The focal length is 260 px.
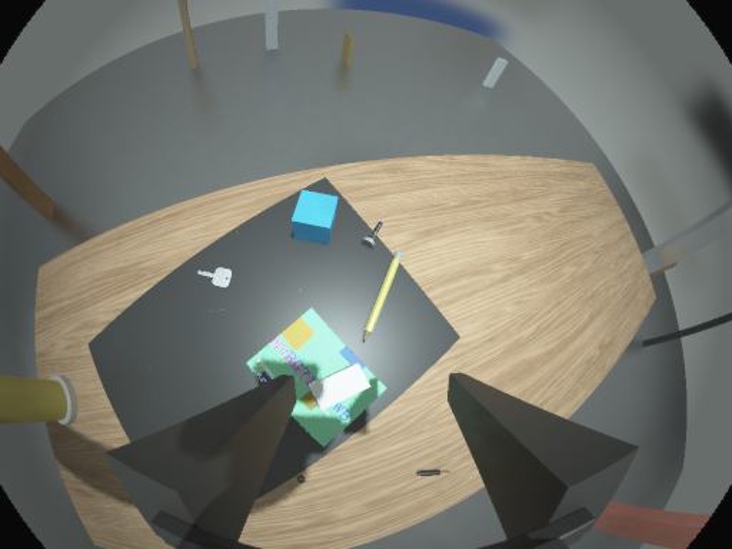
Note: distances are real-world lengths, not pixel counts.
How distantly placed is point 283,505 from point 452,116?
2267 mm

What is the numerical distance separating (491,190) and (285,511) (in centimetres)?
67.7

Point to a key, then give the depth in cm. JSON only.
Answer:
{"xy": [219, 276], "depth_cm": 33.6}

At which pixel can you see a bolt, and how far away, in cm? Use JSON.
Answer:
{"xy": [373, 233], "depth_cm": 39.1}

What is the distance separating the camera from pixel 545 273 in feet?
1.48

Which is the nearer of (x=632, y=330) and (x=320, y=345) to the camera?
(x=320, y=345)

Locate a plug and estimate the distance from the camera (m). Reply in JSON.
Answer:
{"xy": [432, 472], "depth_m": 0.289}

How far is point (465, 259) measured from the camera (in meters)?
0.42

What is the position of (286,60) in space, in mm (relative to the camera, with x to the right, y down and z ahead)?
(-689, -1855, 1673)

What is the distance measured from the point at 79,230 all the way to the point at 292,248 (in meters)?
1.75

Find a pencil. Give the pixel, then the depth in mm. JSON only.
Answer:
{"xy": [382, 295], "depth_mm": 364}

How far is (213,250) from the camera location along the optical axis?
34.9cm

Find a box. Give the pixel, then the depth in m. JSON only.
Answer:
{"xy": [310, 363], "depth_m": 0.272}

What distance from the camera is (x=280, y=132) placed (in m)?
1.34

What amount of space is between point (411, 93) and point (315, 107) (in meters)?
0.81

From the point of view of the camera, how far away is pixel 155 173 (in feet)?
3.65

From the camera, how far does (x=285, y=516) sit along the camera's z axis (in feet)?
0.79

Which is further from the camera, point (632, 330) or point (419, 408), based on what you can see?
point (632, 330)

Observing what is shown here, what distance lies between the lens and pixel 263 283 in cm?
34.8

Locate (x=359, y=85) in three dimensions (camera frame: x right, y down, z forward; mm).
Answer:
(-49, -1455, 1652)

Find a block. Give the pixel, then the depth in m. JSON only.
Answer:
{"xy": [339, 386], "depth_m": 0.237}

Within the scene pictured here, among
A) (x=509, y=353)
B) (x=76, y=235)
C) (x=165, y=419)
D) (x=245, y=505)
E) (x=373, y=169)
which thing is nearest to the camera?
(x=245, y=505)

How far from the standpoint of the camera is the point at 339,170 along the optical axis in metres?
0.44
